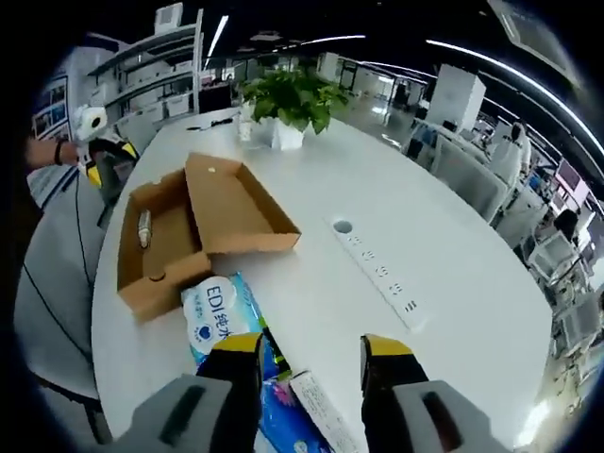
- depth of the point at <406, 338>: 27 cm
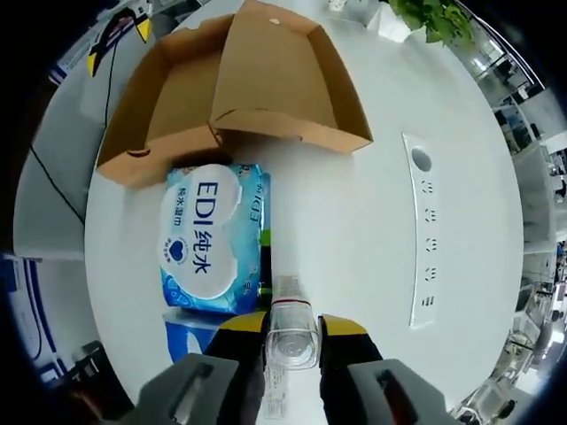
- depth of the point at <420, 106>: 23 cm
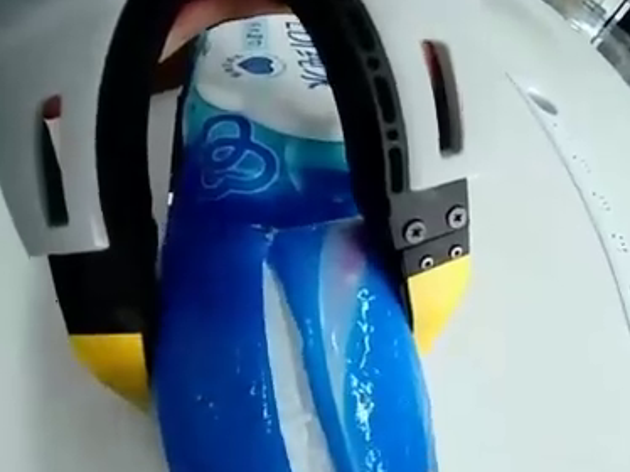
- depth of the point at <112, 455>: 11 cm
